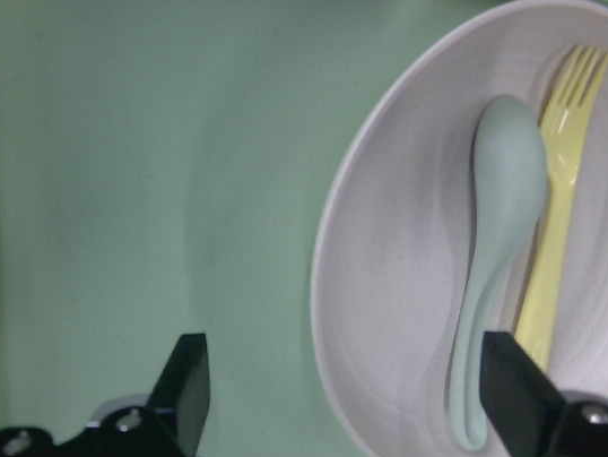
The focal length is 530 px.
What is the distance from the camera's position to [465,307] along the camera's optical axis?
23.3 cm

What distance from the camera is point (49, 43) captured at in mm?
147

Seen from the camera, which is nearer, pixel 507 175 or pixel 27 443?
pixel 27 443

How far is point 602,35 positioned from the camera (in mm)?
206

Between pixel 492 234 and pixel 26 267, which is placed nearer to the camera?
pixel 26 267

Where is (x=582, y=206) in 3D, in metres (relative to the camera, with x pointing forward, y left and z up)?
(0.251, -0.133, 0.011)

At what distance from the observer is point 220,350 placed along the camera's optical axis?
0.625 ft

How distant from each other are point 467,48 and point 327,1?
0.051 meters

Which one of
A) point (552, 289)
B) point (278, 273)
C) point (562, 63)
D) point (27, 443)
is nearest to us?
point (27, 443)

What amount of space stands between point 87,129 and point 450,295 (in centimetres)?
15.8

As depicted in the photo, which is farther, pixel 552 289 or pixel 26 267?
pixel 552 289

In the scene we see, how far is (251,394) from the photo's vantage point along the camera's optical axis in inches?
7.90

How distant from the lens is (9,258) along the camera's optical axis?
0.155 meters

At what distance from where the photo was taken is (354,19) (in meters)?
0.183

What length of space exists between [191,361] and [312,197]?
0.268ft

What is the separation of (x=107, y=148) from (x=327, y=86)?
0.076 metres

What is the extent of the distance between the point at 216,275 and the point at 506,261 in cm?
12.6

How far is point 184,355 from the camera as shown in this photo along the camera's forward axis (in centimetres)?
13.3

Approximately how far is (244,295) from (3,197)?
0.269ft

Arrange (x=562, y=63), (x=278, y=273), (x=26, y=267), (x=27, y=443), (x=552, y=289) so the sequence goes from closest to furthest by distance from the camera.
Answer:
(x=27, y=443), (x=26, y=267), (x=278, y=273), (x=562, y=63), (x=552, y=289)

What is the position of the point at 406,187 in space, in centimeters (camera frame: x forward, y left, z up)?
(20.3, -3.9, 1.6)

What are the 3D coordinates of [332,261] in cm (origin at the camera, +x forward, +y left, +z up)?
(19.0, -1.0, -1.2)

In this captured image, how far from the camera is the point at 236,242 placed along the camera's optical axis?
0.183m
